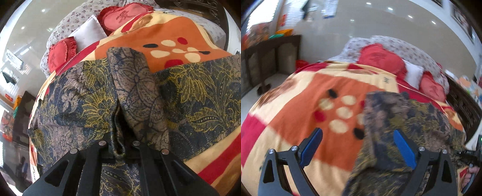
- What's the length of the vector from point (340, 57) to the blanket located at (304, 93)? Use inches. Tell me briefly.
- Somewhere around 29.6 inches.
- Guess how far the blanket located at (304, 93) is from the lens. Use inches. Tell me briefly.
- Approximately 9.1 inches.
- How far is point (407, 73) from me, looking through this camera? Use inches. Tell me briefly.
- Close to 26.1 inches.
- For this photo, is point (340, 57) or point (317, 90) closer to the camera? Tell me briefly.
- Point (317, 90) is in front.
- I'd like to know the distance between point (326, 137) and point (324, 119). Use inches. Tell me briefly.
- 1.8 inches or so.
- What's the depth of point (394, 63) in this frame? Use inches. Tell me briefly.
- Depth: 23.9 inches.
